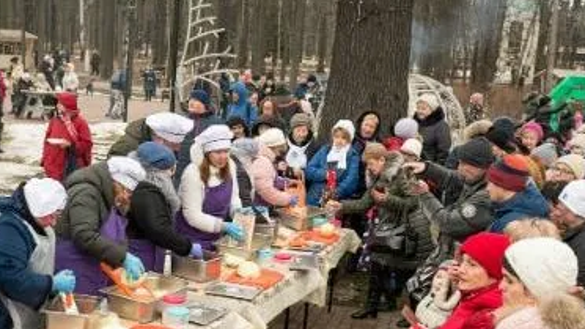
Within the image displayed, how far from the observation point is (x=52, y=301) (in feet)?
13.3

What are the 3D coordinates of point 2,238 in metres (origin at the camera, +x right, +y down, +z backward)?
(-1.56, 0.40, -3.90)

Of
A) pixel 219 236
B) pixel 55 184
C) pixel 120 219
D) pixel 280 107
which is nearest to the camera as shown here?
pixel 55 184

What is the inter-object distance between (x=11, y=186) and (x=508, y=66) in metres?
43.0

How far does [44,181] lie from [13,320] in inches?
31.3

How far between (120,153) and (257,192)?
1.42m

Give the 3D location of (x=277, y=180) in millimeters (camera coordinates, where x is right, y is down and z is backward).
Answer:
(-168, 170, -7976)

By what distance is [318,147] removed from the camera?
9.37m

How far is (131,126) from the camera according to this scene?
7809 mm

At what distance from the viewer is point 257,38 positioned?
29.4 m

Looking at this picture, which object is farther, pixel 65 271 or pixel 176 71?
pixel 176 71

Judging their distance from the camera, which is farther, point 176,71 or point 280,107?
point 280,107

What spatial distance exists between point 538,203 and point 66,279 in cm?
326

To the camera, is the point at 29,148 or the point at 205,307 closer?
the point at 205,307

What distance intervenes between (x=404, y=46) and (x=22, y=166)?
7834 millimetres

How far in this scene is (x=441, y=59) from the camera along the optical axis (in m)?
36.4

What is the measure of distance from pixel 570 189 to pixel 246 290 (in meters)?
2.34

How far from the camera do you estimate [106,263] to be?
178 inches

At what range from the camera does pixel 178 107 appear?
1108 cm

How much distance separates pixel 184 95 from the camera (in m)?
13.3

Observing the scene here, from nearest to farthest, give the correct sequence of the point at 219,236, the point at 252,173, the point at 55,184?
1. the point at 55,184
2. the point at 219,236
3. the point at 252,173

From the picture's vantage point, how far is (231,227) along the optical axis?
589cm

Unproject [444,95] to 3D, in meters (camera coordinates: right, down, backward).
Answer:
(3.02, -1.37, -15.72)
